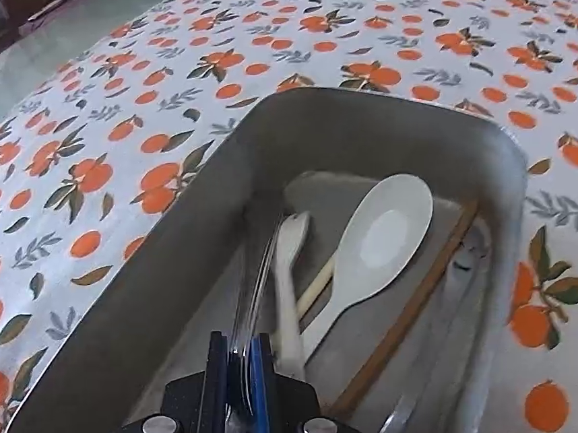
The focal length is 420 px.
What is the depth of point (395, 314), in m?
0.161
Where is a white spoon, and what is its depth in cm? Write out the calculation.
Location: (388, 226)
Endpoints: (335, 253), (388, 285)
Size in pixels = √((388 − 335)² + (285 − 253)²) = 62 px
True size ≈ 2.7 cm
Depth = focal length × true size ÷ size in pixels = 420 × 2.7 ÷ 62 = 18.3 cm
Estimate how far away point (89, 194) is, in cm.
26.7
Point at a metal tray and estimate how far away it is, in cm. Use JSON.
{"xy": [320, 147], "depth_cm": 20.9}
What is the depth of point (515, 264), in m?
0.110
